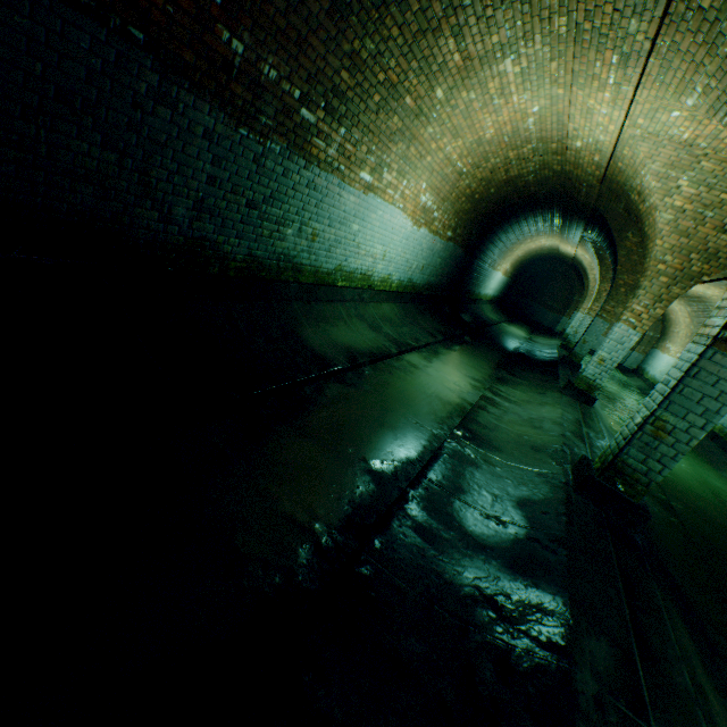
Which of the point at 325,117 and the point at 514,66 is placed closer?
the point at 325,117

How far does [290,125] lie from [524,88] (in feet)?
12.9

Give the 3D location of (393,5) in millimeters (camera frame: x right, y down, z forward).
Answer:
(305, -3634, 3686)

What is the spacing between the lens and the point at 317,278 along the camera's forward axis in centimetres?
603

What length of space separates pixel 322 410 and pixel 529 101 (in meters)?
6.01

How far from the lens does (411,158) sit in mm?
6172

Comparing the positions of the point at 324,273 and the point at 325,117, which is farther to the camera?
the point at 324,273

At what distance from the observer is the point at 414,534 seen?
9.03ft

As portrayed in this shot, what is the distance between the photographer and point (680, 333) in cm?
1925

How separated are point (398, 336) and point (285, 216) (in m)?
3.66

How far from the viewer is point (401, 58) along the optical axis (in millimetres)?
4336

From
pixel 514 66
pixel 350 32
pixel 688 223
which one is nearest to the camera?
pixel 350 32

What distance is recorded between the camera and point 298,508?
8.80 ft

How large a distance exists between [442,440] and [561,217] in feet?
38.4

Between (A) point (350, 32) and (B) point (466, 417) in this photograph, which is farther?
(B) point (466, 417)

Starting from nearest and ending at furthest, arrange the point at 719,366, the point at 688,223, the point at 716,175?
the point at 719,366, the point at 716,175, the point at 688,223

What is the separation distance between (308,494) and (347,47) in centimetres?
447

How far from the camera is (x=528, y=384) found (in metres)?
8.69

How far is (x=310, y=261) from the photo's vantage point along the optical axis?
5621mm

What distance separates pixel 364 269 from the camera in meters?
7.16

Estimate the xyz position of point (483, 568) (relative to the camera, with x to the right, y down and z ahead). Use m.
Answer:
(0.86, 1.48, 2.62)

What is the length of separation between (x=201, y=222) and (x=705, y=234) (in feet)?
26.6

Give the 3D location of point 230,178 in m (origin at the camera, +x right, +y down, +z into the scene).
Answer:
(-1.38, -1.90, 3.75)
